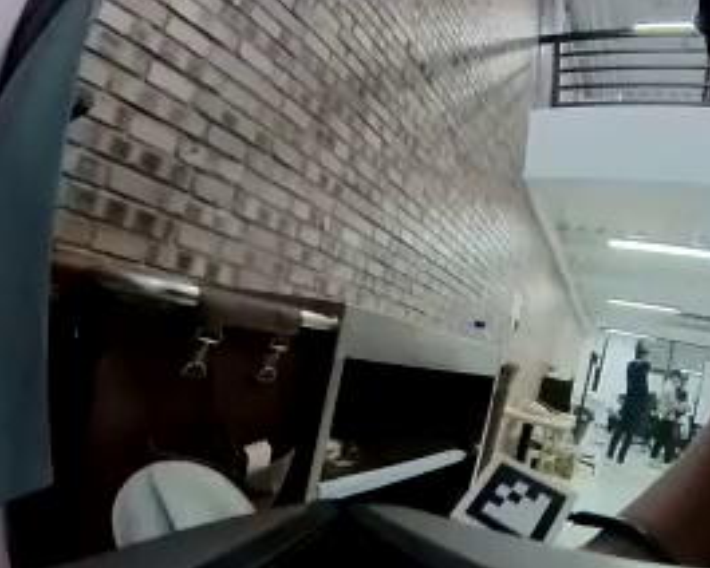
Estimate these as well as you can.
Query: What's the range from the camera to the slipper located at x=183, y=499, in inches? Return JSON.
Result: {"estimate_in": 11.4}
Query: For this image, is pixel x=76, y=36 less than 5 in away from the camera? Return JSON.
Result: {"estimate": false}
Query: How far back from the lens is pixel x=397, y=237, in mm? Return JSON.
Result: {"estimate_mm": 1640}
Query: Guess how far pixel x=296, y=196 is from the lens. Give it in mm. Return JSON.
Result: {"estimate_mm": 1139}
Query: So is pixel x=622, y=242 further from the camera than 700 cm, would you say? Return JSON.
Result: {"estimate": false}
